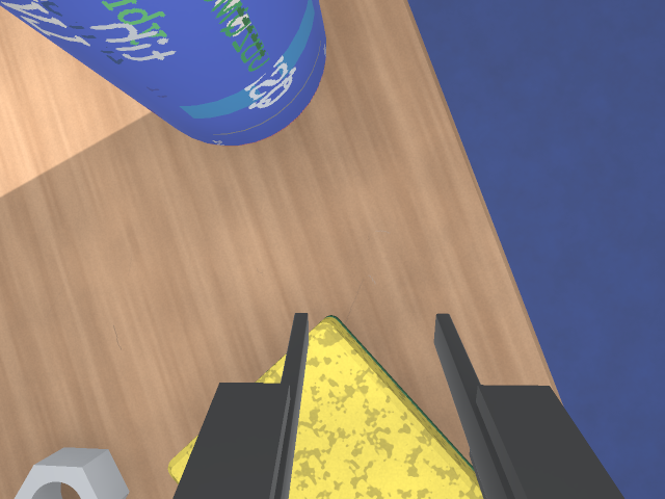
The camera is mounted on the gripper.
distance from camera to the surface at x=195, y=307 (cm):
18
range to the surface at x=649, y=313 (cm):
79
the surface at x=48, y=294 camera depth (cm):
19
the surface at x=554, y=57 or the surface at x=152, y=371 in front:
surface at x=152, y=371
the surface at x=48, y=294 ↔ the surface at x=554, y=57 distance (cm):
89
